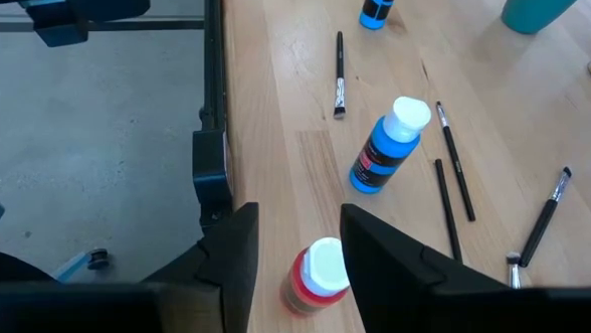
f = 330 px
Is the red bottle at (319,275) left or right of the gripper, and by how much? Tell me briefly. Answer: Close to 1.2 cm right.
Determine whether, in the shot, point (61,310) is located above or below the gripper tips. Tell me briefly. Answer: In the shot, point (61,310) is below the gripper tips.
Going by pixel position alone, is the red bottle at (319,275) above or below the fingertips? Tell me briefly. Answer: The red bottle at (319,275) appears below the fingertips in the photo.
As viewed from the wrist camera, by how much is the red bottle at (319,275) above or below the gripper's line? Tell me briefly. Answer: Roughly 5.3 cm down.
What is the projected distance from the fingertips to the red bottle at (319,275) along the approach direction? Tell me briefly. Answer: About 3.5 cm along the axis.
